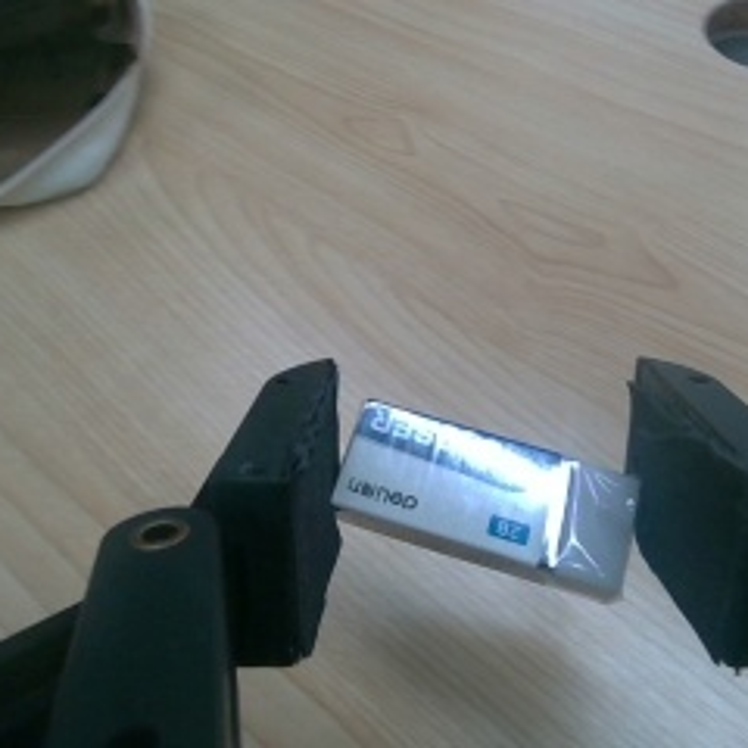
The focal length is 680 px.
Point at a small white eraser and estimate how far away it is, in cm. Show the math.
Location: (462, 493)
Edges: (343, 457), (630, 541)
Apparent span = √((630 - 343)² + (541 - 457)²) = 299 px
Physical span ≈ 3.6 cm
Distance = focal length × physical span / apparent span = 680 × 3.6 / 299 = 8.2 cm
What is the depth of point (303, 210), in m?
0.223
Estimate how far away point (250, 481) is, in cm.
7.0
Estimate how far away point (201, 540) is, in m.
0.065
